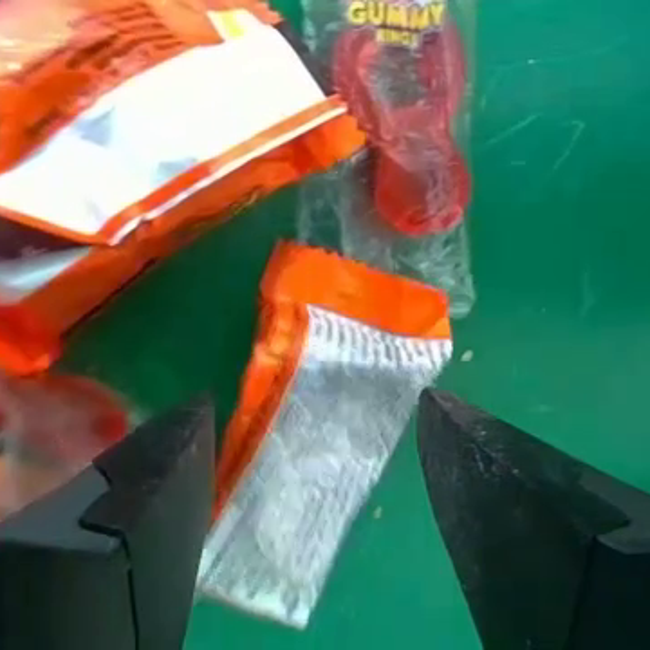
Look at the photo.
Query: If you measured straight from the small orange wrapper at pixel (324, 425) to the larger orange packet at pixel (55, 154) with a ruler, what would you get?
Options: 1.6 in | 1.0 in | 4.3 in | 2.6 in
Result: 2.6 in
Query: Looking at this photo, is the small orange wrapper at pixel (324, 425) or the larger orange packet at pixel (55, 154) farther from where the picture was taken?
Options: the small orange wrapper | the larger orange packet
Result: the small orange wrapper
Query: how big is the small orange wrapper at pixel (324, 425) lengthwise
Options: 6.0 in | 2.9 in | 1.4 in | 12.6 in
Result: 2.9 in
